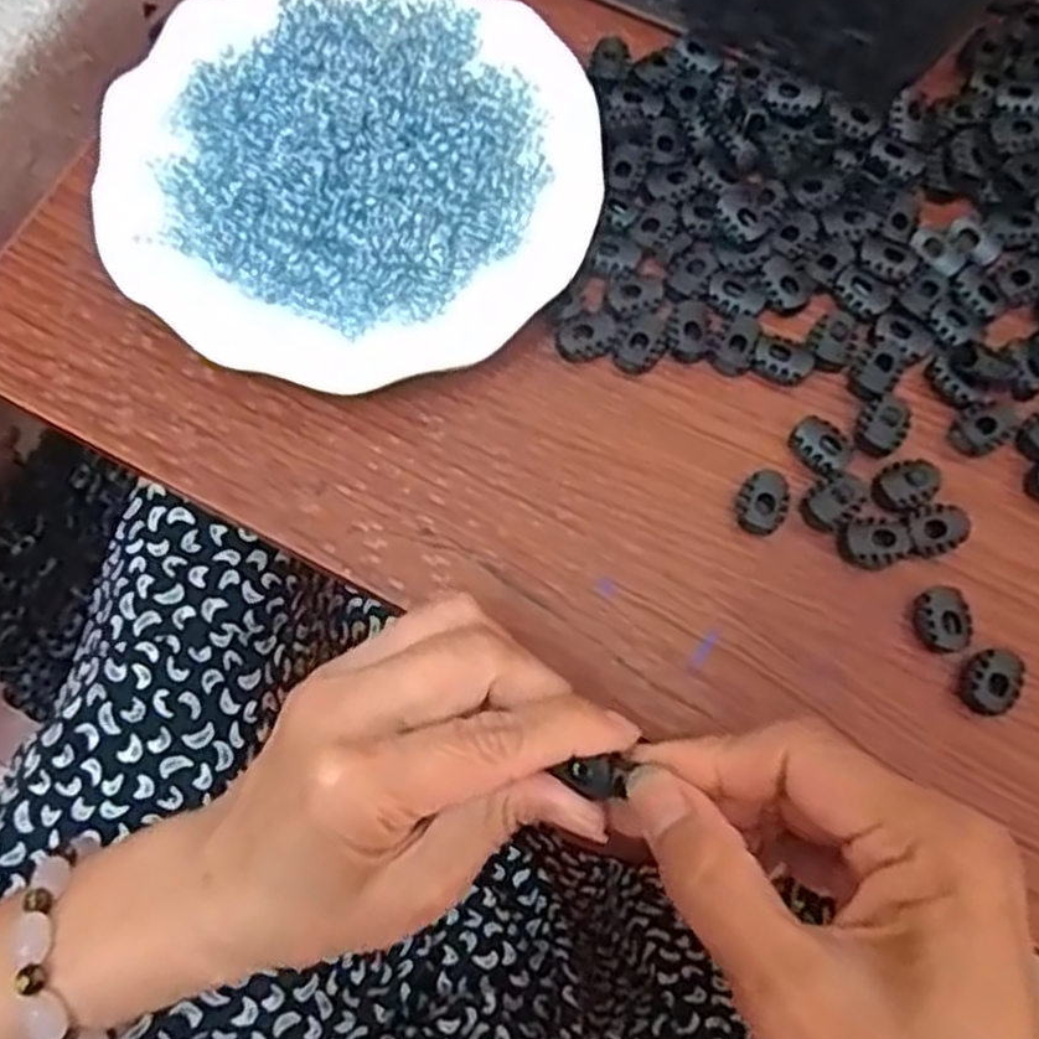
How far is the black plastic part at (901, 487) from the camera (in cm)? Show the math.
Endpoints: (870, 487), (941, 487)
Real size ≈ 2.5 cm
Size in pixels = 941 - 870 = 71 px
Focal length ≈ 960 px
Depth = focal length * real size / size in pixels = 960 * 2.5 / 71 = 33.8 cm
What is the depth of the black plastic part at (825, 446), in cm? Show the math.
Endpoints: (794, 426), (846, 468)
Real size ≈ 2.4 cm
Size in pixels = sqrt((846 - 794)^2 + (468 - 426)^2) = 67 px
Depth = focal length * real size / size in pixels = 960 * 2.4 / 67 = 34.4 cm
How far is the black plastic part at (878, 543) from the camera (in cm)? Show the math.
Endpoints: (836, 543), (911, 543)
Real size ≈ 2.6 cm
Size in pixels = 911 - 836 = 75 px
Depth = focal length * real size / size in pixels = 960 * 2.6 / 75 = 33.3 cm
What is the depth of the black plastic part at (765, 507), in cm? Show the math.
Endpoints: (763, 469), (762, 537)
Real size ≈ 2.4 cm
Size in pixels = sqrt((763 - 762)^2 + (537 - 469)^2) = 68 px
Depth = focal length * real size / size in pixels = 960 * 2.4 / 68 = 33.9 cm
